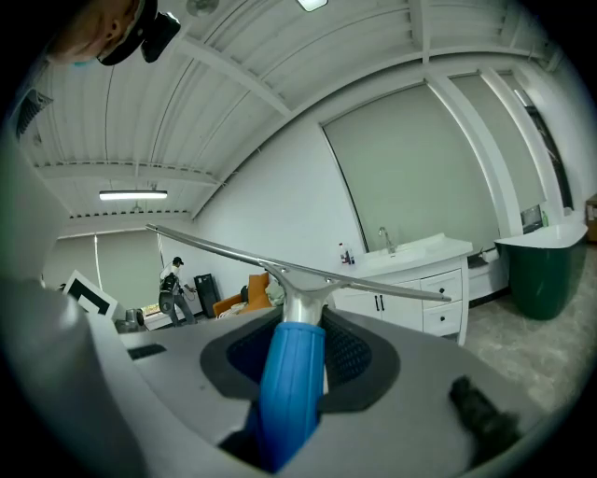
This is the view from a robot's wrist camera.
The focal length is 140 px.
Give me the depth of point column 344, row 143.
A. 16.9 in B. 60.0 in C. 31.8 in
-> B. 60.0 in
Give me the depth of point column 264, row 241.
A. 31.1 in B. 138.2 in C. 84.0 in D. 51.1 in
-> C. 84.0 in
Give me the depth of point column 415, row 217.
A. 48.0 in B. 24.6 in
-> A. 48.0 in
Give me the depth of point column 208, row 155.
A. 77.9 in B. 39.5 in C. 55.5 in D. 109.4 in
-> A. 77.9 in
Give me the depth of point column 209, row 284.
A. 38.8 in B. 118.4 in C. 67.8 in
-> B. 118.4 in
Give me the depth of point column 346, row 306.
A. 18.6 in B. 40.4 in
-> B. 40.4 in
